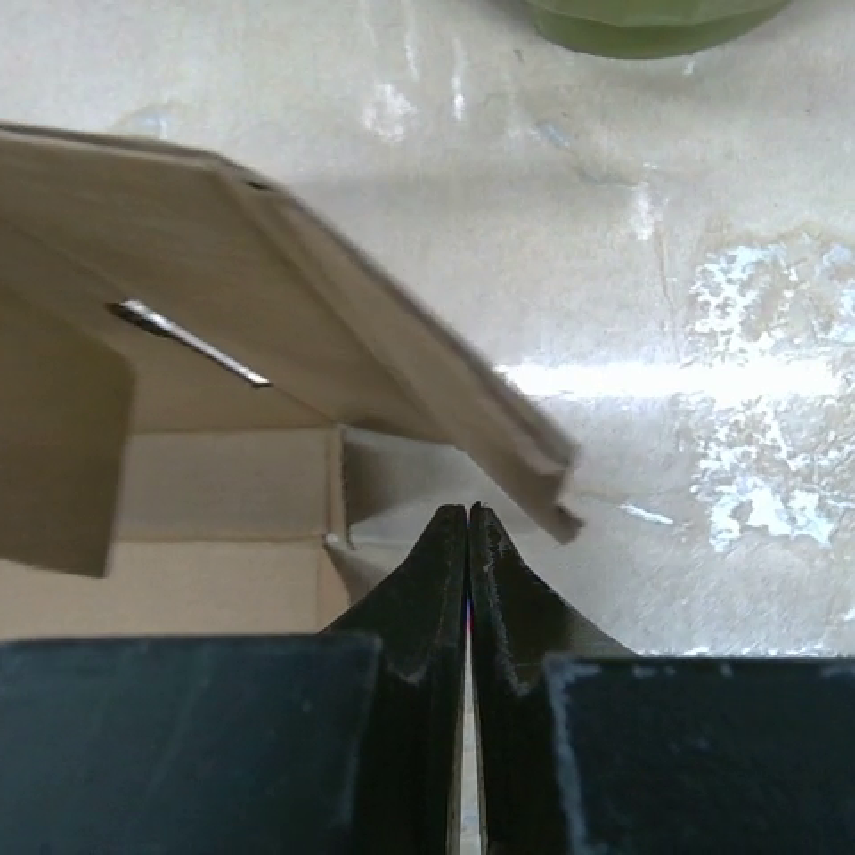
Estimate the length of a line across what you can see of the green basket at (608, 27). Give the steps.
True span ≈ 5.2 cm
Opposite edges: (538, 29), (750, 29)
Span in the image = 750 - 538 = 212 px
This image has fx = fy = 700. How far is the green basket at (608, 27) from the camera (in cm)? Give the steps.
Distance = focal length × true span / span in the image = 700 × 5.2 / 212 = 17.2 cm
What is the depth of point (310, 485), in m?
0.18
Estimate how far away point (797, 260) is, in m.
0.17
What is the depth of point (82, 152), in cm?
5.0
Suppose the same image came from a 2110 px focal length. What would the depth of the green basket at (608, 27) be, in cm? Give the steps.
Distance = focal length × true span / span in the image = 2110 × 5.2 / 212 = 51.8 cm
